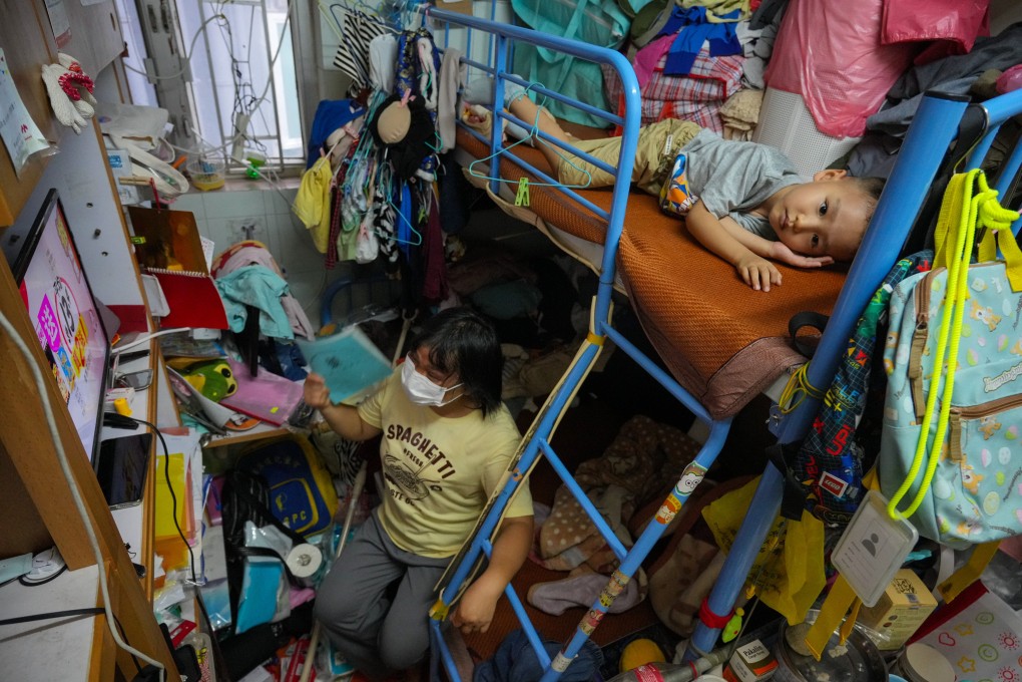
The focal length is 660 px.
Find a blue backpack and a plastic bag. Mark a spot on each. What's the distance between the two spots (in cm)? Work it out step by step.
Blue backpack: at (294, 482), depth ≈ 184.4 cm
Plastic bag: at (777, 554), depth ≈ 105.7 cm
Difference in the image plane ≈ 103.0 cm
Depth difference = 184.4 - 105.7 = 78.7 cm
Total distance = √(difference in the image plane² + depth difference²) = √(103.0² + 78.7²) = 129.6 cm
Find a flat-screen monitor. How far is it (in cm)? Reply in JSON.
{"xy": [64, 318], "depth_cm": 102.4}
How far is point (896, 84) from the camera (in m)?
1.540
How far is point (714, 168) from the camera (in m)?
1.325
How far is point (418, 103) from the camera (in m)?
1.688
